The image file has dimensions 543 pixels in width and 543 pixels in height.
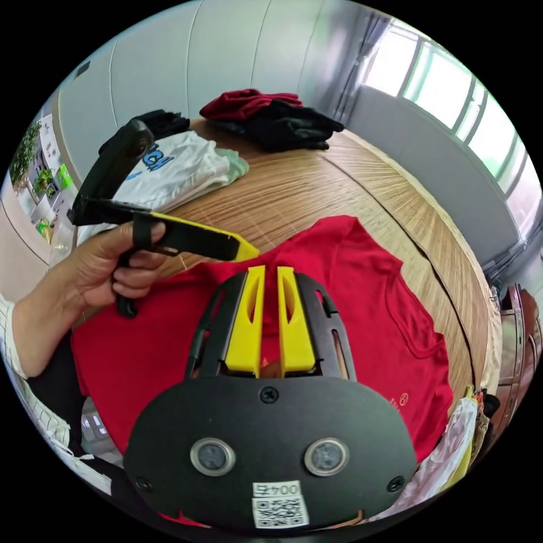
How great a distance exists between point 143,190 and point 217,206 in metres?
0.16

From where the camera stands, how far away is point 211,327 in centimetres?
7.4

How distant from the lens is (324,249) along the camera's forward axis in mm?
242

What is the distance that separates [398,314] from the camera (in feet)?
0.73

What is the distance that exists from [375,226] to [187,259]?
393mm

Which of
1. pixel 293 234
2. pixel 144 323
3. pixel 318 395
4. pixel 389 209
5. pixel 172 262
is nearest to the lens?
pixel 318 395

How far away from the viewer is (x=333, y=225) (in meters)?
0.25

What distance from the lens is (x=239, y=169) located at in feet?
0.95

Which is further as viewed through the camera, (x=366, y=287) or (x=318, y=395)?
(x=366, y=287)

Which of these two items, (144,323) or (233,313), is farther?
(144,323)

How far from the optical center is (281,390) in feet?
0.15

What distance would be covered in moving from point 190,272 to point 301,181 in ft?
1.05

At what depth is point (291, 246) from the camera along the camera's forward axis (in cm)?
22.9

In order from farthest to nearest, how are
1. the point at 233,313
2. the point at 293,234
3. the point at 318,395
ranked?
the point at 293,234, the point at 233,313, the point at 318,395

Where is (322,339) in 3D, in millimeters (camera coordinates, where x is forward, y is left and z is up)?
(69, -23, -30)

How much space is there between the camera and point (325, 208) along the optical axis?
0.31m

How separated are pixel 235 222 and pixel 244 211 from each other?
3.1 centimetres

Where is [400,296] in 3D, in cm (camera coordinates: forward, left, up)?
(24.1, -24.1, -3.9)

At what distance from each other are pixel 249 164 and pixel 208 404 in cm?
44.8

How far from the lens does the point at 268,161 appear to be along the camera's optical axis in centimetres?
36.3

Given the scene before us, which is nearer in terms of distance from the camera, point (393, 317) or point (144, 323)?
point (144, 323)

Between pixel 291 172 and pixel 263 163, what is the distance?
78mm

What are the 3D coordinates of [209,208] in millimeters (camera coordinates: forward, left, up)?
(258, 115, 121)
